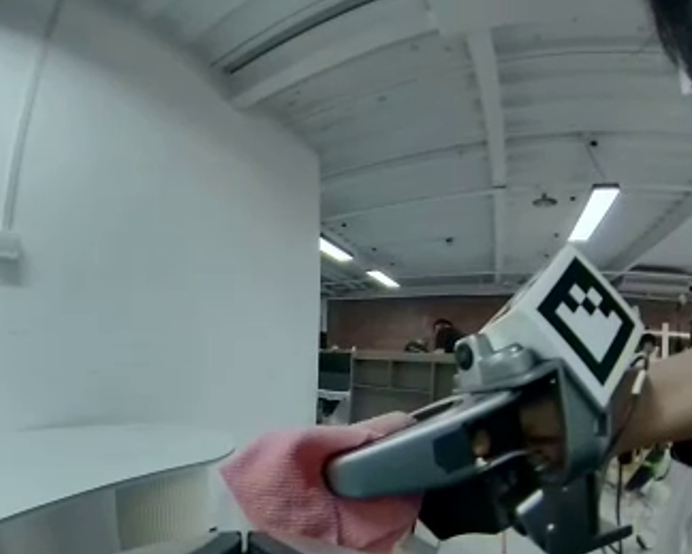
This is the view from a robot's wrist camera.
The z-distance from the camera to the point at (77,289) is 0.8 meters.
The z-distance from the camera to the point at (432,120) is 2.4 meters.
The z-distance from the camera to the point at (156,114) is 1.3 meters.
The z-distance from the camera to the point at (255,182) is 1.9 meters.
